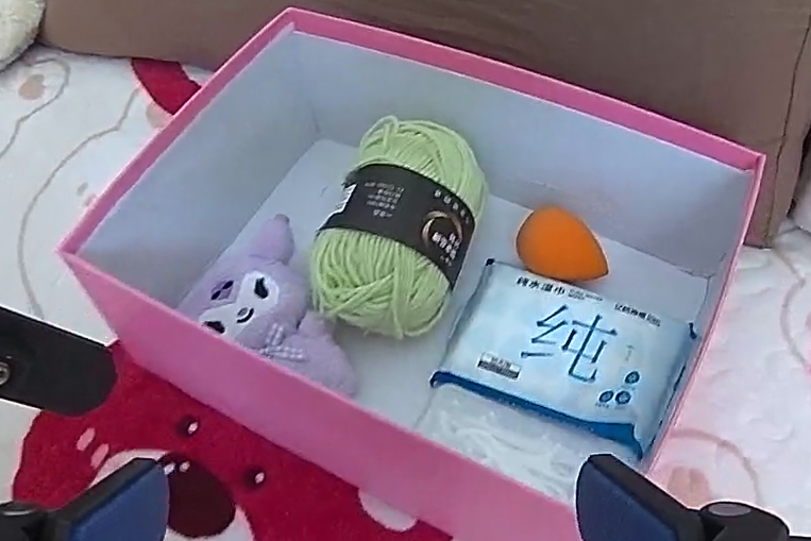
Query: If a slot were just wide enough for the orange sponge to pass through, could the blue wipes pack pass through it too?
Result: No.
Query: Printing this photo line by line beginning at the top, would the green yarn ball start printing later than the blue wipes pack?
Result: No.
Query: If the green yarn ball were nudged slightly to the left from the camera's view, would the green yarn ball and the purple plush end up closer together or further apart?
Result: Closer together.
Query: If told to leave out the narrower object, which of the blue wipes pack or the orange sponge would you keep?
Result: The blue wipes pack.
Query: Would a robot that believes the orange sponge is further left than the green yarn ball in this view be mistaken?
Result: Yes.
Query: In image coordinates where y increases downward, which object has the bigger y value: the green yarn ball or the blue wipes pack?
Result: The blue wipes pack.
